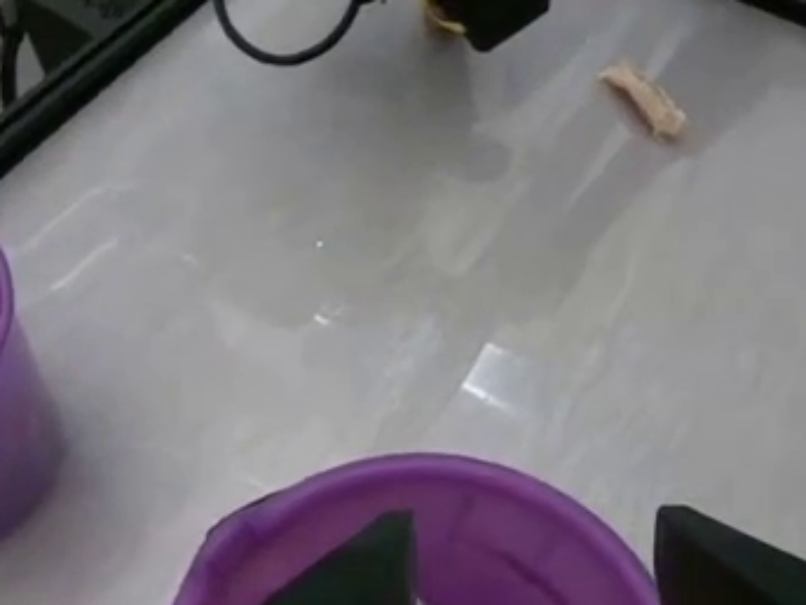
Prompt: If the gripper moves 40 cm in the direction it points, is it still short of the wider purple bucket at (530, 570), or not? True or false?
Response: False

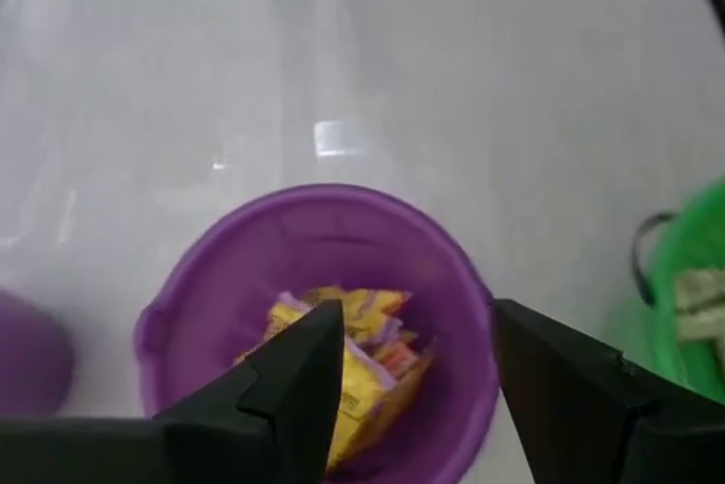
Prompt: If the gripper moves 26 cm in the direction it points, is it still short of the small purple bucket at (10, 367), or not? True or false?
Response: False

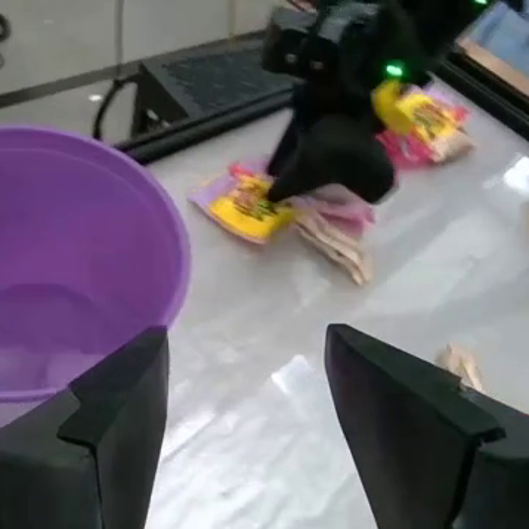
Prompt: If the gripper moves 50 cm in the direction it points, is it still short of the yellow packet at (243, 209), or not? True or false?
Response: False

